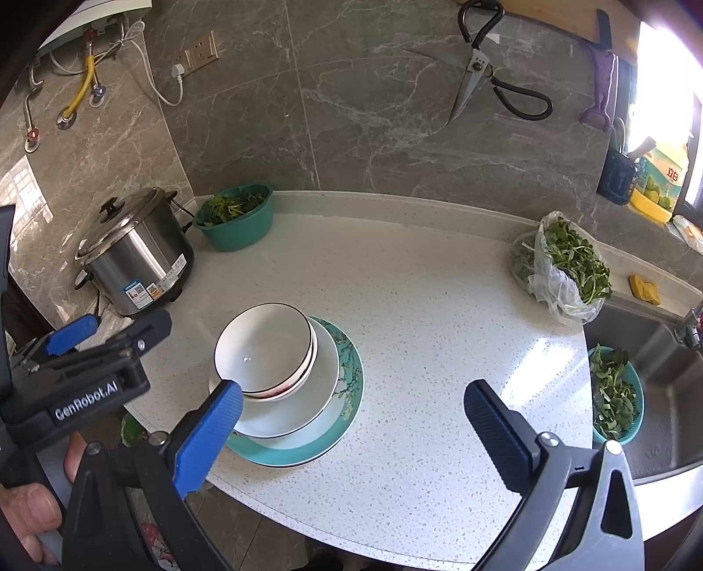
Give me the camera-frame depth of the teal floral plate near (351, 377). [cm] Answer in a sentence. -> The teal floral plate near (351, 377) appears at a camera distance of 32.1 centimeters.
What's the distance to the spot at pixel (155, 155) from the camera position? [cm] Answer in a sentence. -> In camera coordinates, the spot at pixel (155, 155) has a depth of 53.2 centimeters.
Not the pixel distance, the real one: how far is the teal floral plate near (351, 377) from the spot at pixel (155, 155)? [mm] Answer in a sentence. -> The distance from the teal floral plate near (351, 377) to the spot at pixel (155, 155) is 791 millimeters.
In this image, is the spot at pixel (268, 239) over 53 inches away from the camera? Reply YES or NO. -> NO
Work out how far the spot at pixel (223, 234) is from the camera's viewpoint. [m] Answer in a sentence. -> The estimated depth of the spot at pixel (223, 234) from the camera is 0.512 meters.
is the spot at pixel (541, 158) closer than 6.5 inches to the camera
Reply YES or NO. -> NO
